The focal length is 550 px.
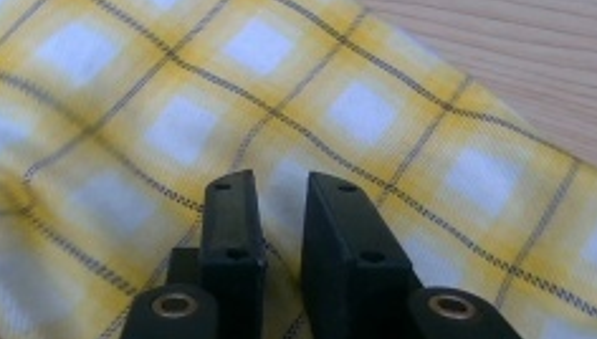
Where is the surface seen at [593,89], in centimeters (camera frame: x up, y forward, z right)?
(1.9, 14.7, 7.2)

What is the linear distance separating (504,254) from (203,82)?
0.077m

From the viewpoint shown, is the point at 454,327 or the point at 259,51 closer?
the point at 454,327

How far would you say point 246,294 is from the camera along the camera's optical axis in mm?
73

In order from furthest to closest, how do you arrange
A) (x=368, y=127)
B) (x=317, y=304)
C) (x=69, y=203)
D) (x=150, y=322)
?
(x=368, y=127) > (x=69, y=203) > (x=317, y=304) > (x=150, y=322)

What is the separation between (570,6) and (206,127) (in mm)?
106

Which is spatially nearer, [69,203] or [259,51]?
[69,203]

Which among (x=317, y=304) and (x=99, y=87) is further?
(x=99, y=87)

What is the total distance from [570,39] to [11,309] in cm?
14.7

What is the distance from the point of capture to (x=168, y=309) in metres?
0.069

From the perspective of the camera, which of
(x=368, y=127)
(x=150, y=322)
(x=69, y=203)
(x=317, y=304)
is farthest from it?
(x=368, y=127)

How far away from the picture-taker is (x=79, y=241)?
0.092 metres

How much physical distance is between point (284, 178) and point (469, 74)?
6.2 cm

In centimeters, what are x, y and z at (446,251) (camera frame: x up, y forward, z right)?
(-1.7, 11.8, 3.0)

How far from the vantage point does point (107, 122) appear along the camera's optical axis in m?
0.123

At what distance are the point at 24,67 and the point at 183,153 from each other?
0.043m

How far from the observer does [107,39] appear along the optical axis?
0.130 m

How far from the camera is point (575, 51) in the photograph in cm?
15.2

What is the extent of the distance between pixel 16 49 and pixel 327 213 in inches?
3.42

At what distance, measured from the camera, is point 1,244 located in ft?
0.282

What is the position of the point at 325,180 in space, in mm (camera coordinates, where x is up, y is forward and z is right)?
(-2, 96, 4)

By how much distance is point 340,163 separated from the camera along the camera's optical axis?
0.122 metres

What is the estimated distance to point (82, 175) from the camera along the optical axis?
4.49 inches
